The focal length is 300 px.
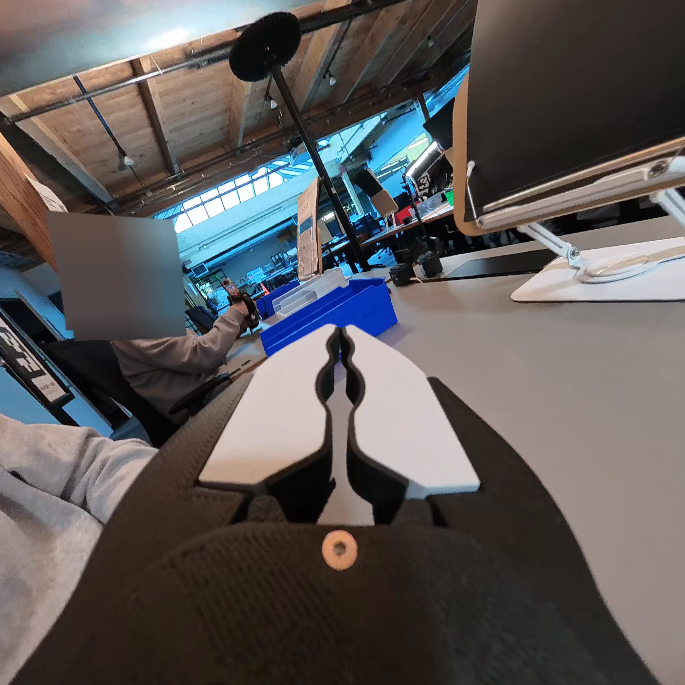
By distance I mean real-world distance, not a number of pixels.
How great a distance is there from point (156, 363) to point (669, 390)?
4.110 feet

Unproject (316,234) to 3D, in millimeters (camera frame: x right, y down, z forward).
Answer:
(-120, -506, 1397)

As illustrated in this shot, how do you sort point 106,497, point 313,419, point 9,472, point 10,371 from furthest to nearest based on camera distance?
point 10,371, point 106,497, point 9,472, point 313,419

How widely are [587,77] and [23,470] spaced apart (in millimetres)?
767

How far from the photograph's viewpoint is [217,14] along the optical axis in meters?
1.92

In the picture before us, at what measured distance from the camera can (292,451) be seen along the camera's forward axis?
0.234 ft

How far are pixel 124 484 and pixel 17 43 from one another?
8.381 ft

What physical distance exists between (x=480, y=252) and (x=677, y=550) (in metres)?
0.77

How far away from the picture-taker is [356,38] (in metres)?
4.72

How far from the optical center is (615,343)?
0.30m

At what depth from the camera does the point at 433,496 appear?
63 millimetres

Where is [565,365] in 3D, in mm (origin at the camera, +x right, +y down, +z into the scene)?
(232, 24, 308)

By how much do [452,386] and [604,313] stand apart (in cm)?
19.4

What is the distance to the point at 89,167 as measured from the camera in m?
4.31

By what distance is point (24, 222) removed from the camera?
5.049ft

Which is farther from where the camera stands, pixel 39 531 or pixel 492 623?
pixel 39 531

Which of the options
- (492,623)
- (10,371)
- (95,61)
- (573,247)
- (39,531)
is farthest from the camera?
(95,61)

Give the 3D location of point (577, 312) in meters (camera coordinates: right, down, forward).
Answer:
(0.298, -0.037, 0.376)

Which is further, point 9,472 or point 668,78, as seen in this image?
point 9,472

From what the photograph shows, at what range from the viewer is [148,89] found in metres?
3.26

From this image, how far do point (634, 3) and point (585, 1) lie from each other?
0.06 meters

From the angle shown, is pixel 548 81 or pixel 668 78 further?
pixel 548 81

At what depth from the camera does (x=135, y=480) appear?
65mm
